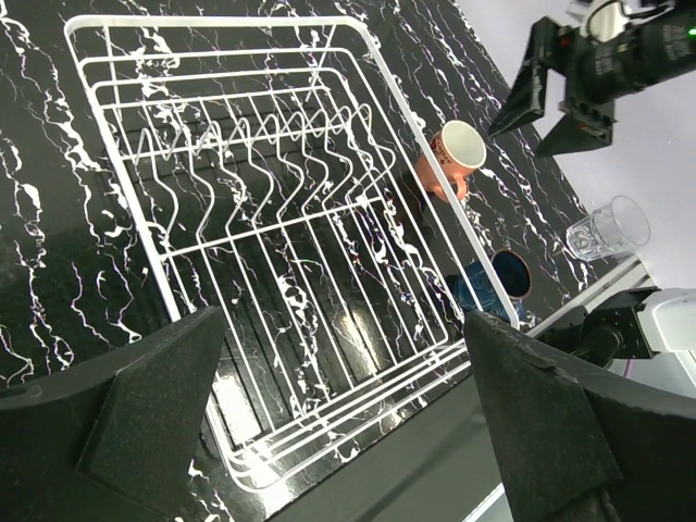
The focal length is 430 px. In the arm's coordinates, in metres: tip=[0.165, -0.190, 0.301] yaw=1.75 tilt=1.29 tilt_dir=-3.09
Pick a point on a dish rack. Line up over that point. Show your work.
Dish rack: at (257, 135)
Spot straight below the gripper: (220, 394)
Offset right in the picture ≈ 0.006 m
Offset up in the picture ≈ 0.300 m
Picture right, in the arm's axes = (cos(yaw), sin(yaw)) = (cos(1.75), sin(1.75)) = (-0.178, 0.984)
Picture up, in the arm's axes = (-sin(yaw), cos(yaw)) = (-0.984, -0.178)
Move = offset right × picture right + offset up × picture up = 0.006 × (-0.178, 0.984) + 0.300 × (-0.984, -0.178) = (-0.296, -0.047) m
New position = tip + move = (0.165, -0.190) + (-0.296, -0.047) = (-0.131, -0.237) m
Length of the move = √((-0.296)² + (-0.047)²) = 0.300 m
Lined up to begin with (within 0.02 m)? 0.300 ≥ 0.02, so no
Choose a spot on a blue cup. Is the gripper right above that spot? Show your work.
Blue cup: at (513, 272)
Spot straight below the gripper: (220, 394)
Offset right in the picture ≈ 0.324 m
Offset up in the picture ≈ 0.155 m
Picture right, in the arm's axes = (cos(yaw), sin(yaw)) = (cos(1.75), sin(1.75)) = (-0.178, 0.984)
Picture up, in the arm's axes = (-sin(yaw), cos(yaw)) = (-0.984, -0.178)
Move = offset right × picture right + offset up × picture up = 0.324 × (-0.178, 0.984) + 0.155 × (-0.984, -0.178) = (-0.210, 0.291) m
New position = tip + move = (0.165, -0.190) + (-0.210, 0.291) = (-0.045, 0.101) m
Length of the move = √((-0.210)² + 0.291²) = 0.359 m
Lined up (within 0.02 m)? 0.359 ≥ 0.02, so no
